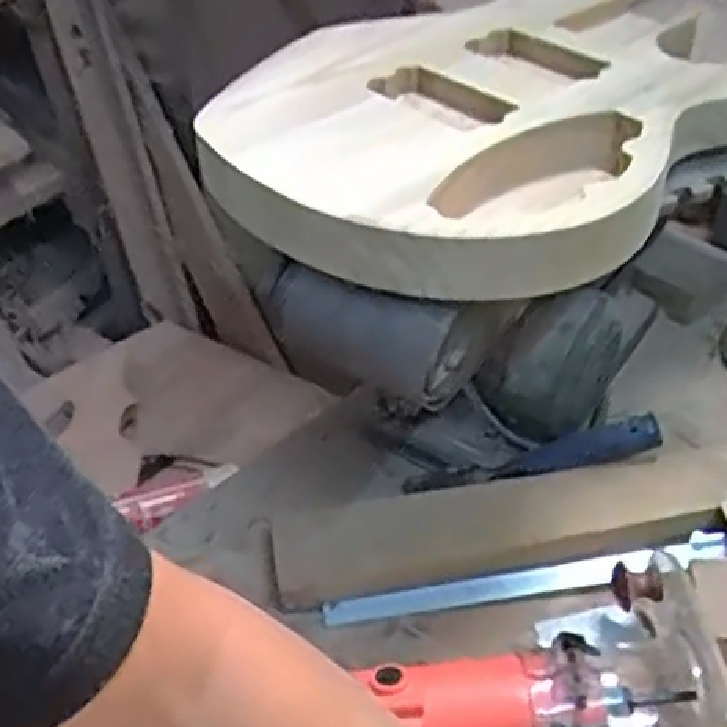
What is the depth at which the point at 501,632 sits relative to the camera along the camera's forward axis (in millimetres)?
686

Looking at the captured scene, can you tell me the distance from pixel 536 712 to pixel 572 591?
0.476 ft

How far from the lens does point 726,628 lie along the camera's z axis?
0.634 metres

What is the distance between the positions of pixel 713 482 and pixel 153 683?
563 millimetres

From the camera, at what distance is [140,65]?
4.490 feet

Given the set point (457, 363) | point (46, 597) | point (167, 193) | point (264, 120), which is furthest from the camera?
point (167, 193)

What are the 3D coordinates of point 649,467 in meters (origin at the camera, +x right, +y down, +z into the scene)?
(0.229, 0.083, 0.755)

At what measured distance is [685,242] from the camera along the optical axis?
3.256 ft

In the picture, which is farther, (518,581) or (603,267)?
(518,581)

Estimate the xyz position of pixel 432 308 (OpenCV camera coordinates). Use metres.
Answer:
(0.038, -0.030, 0.521)

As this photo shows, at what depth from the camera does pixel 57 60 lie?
4.632 feet

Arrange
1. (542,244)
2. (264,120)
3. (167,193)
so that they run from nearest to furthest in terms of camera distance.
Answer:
(542,244)
(264,120)
(167,193)

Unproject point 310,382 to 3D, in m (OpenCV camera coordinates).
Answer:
(-0.087, 0.031, 1.535)

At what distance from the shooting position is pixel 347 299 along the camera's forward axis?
552 mm

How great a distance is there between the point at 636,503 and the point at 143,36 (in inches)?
38.68

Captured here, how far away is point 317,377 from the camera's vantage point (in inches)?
59.35

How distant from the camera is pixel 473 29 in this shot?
0.677 meters

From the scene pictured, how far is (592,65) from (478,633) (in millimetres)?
405

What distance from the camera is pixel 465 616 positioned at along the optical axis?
2.258 feet

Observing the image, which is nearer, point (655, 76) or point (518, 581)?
point (655, 76)

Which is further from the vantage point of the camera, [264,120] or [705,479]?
[705,479]

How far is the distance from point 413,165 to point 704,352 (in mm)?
436

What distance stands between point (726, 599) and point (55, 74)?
4.010ft
